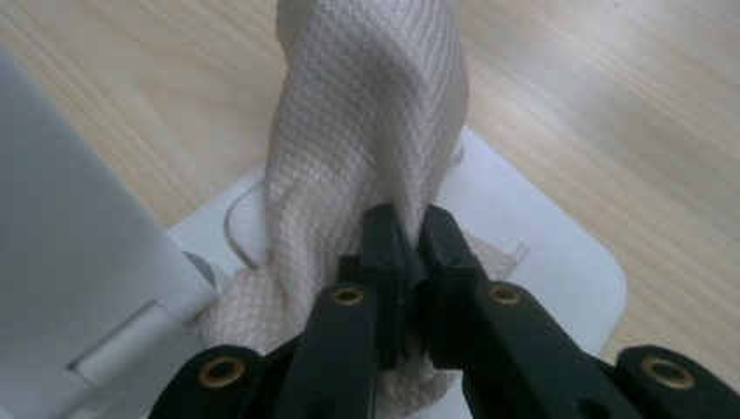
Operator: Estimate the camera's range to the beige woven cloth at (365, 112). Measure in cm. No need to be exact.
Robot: 10 cm
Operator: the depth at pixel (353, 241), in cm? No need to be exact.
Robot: 10 cm
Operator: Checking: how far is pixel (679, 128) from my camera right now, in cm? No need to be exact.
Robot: 20 cm
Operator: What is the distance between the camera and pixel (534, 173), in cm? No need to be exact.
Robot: 17 cm
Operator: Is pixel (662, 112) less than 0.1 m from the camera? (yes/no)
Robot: no
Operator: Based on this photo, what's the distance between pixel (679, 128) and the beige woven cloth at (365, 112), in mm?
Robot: 193 mm
